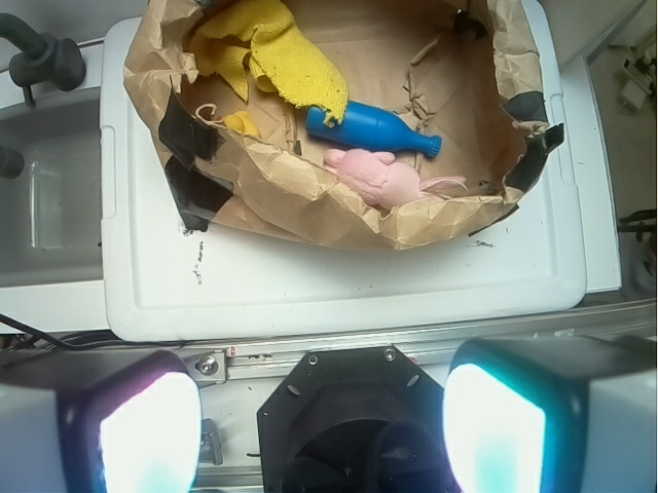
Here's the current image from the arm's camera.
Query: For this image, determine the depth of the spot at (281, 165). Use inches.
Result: 7.5
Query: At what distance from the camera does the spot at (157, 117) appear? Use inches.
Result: 7.8
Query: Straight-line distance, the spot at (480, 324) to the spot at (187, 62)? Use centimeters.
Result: 30.6
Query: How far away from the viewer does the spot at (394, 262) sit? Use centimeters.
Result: 29.6
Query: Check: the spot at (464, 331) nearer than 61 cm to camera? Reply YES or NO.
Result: YES
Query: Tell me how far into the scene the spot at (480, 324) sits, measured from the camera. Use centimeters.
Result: 29.6
